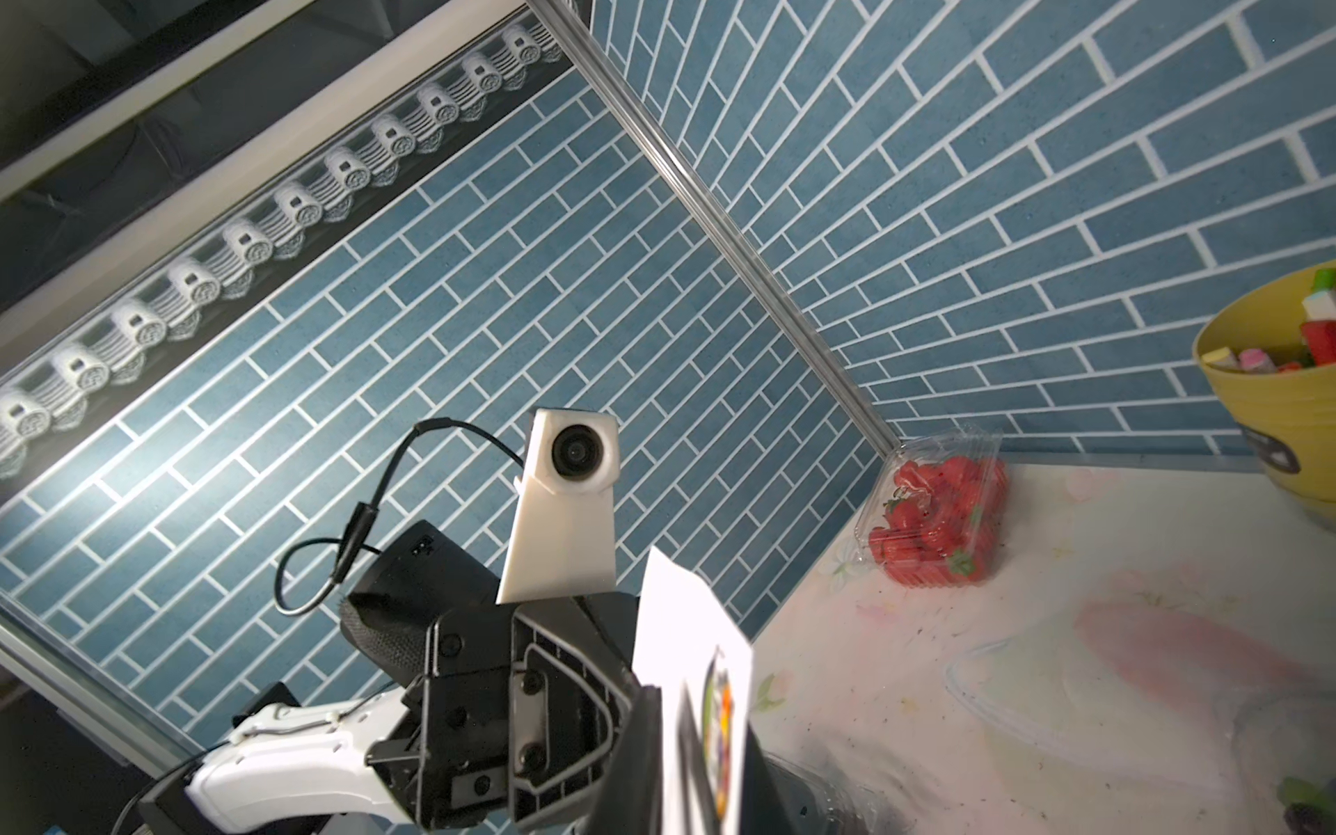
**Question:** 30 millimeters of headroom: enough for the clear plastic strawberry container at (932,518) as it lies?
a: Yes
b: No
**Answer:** b

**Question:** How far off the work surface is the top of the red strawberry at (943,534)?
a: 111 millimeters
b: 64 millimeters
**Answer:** b

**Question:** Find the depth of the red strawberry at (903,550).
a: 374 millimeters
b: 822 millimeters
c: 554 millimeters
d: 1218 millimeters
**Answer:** c

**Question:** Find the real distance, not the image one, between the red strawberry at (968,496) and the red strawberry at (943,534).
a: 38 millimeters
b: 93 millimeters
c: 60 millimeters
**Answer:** c

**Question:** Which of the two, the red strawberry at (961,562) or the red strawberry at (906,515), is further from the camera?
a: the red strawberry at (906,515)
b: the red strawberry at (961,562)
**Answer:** a

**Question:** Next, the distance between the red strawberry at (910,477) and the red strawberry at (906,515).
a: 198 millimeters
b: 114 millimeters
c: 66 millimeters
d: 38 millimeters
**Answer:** c

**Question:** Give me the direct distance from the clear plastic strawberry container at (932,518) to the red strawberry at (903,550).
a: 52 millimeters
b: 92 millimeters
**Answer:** a

